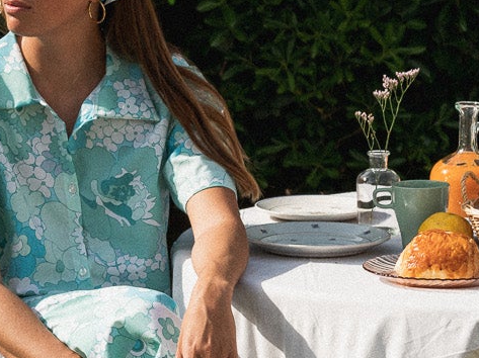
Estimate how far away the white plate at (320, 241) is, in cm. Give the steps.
Edge pixels: (248, 239), (390, 239)
Real size ~ 27.2 cm
Size in the image = 390 - 248 = 142 px
Focal length ~ 1900 px
Distance from the camera = focal length * real size / size in the image = 1900 * 27.2 / 142 = 363.9 cm
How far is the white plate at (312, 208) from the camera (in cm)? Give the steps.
Edge pixels: (256, 208), (357, 206)
Real size ~ 20.8 cm
Size in the image = sqrt((357 - 256)**2 + (208 - 206)**2) = 101 px
Distance from the camera = focal length * real size / size in the image = 1900 * 20.8 / 101 = 391.3 cm
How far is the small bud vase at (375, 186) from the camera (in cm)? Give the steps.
Edge pixels: (386, 149), (370, 222)
Real size ~ 15.0 cm
Size in the image = sqrt((386 - 370)**2 + (222 - 149)**2) = 75 px
Distance from the camera = focal length * real size / size in the image = 1900 * 15.0 / 75 = 380.0 cm
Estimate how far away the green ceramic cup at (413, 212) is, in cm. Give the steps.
Edge pixels: (405, 180), (405, 246)
Real size ~ 12.0 cm
Size in the image = 246 - 180 = 66 px
Distance from the camera = focal length * real size / size in the image = 1900 * 12.0 / 66 = 345.5 cm
